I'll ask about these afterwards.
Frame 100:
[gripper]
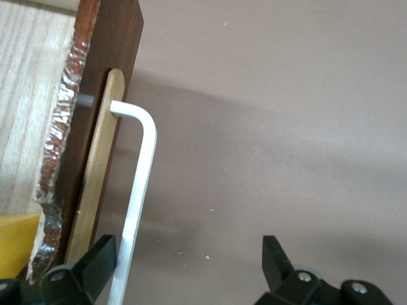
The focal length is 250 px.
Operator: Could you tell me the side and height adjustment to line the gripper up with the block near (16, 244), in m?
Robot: 0.104 m left and 0.010 m up
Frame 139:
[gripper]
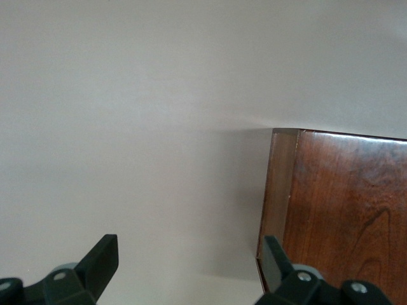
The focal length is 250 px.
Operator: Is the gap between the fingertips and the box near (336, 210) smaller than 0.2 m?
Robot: no
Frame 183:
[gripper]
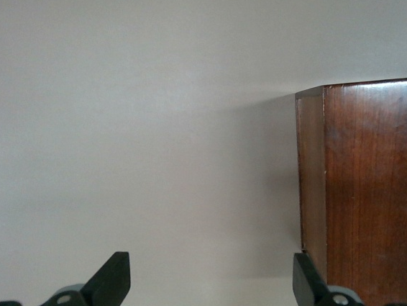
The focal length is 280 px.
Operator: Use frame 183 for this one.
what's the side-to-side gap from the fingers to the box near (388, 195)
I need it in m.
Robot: 0.226 m right
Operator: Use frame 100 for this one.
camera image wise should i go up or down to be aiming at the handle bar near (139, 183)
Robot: up
